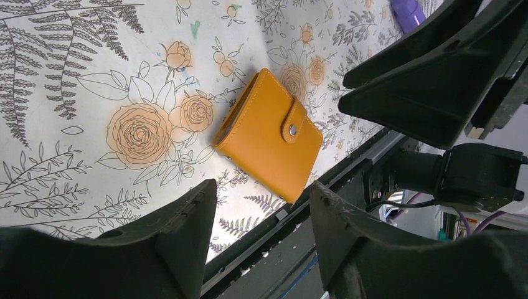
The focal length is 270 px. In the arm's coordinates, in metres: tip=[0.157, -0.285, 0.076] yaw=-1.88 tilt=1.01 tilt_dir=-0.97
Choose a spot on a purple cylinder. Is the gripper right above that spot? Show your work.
Purple cylinder: pixel (416, 15)
Going straight down, the gripper lands at: (198, 169)
Error right in the image ~ 0.332 m
Error up in the image ~ 0.181 m
Image right, in the arm's axes = (cos(yaw), sin(yaw)) = (cos(-1.88), sin(-1.88)) = (-0.304, -0.953)
Image up, in the arm's axes = (-sin(yaw), cos(yaw)) = (0.953, -0.304)
Move = error right * image right + error up * image up = 0.332 * (-0.304, -0.953) + 0.181 * (0.953, -0.304) = (0.072, -0.371) m
New position = tip + move = (0.157, -0.285) + (0.072, -0.371) = (0.229, -0.656) m
Distance to move = sqrt(0.072**2 + (-0.371)**2) = 0.378 m
Lined up (within 0.02 m)? 0.378 >= 0.02, so no
